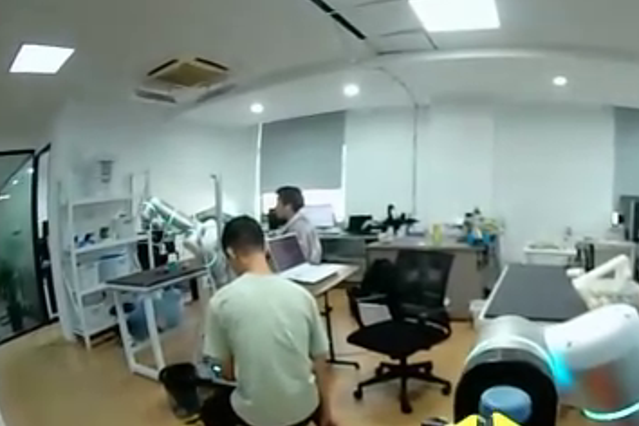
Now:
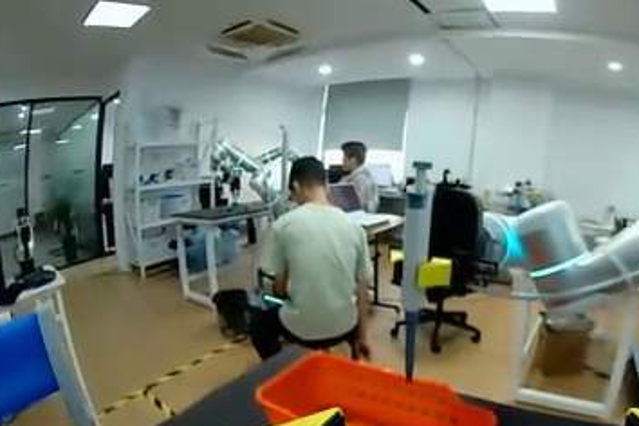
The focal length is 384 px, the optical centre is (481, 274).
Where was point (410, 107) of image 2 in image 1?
[347, 141]
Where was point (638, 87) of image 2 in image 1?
[583, 100]
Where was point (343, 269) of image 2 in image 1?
[295, 348]
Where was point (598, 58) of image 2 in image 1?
[542, 74]
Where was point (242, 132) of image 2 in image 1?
[175, 182]
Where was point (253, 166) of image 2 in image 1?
[186, 224]
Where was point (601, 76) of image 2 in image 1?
[546, 92]
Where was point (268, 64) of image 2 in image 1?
[198, 105]
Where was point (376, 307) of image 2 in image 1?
[333, 366]
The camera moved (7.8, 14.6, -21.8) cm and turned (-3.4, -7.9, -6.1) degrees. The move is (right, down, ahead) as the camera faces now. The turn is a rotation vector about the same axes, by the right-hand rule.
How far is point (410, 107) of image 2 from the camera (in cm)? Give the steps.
Same point in image 1: (347, 141)
Lens distortion: too large to triangulate
Estimated depth ≈ 522.6 cm
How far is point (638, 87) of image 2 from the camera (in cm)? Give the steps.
Same point in image 1: (583, 100)
Lens distortion: too large to triangulate
Estimated depth ≈ 428.4 cm
